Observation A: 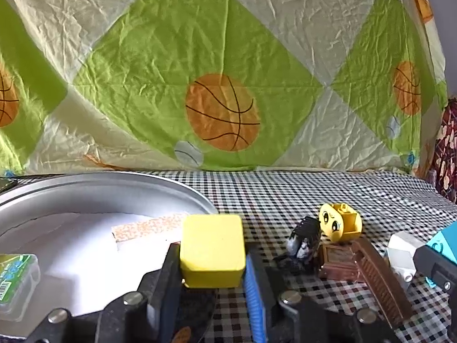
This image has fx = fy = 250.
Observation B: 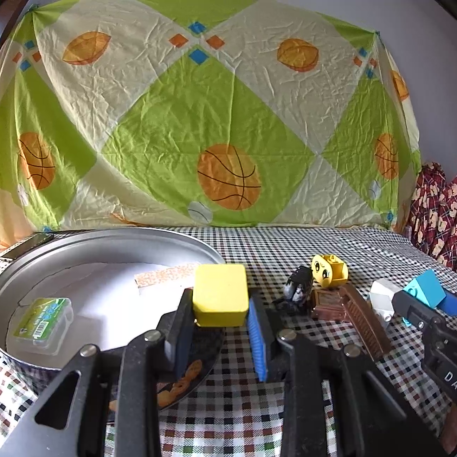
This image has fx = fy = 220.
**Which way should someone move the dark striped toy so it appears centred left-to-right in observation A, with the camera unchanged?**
left

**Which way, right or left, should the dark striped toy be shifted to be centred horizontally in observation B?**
left

